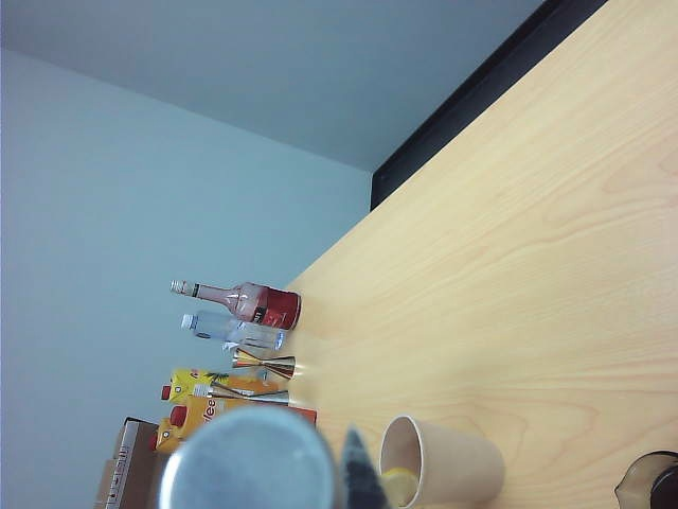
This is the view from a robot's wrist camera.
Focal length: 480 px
distance camera the spot at <37, 469>
Report lengths in centimetres.
Close to 163 cm.
Estimate, in the real 3D scene, the distance from the spot at <184, 154> to the spot at <37, 469>. Report lengths in centimetres.
That's roughly 142 cm.
What's the z-distance of the spot at <234, 326> from the camera in centimetres?
117 cm from the camera.
Could you estimate how far the spot at <40, 52> is from the camera in centimetres?
Roughly 211 cm.
From the spot at <10, 341>, how far is the spot at <234, 326> in centimetres?
I get 110 cm.
What is the depth value of the spot at <652, 493> in centimetres?
28 cm.
Say which is more distant from the camera: the spot at <623, 194> or the spot at <184, 154>.
The spot at <184, 154> is further away.
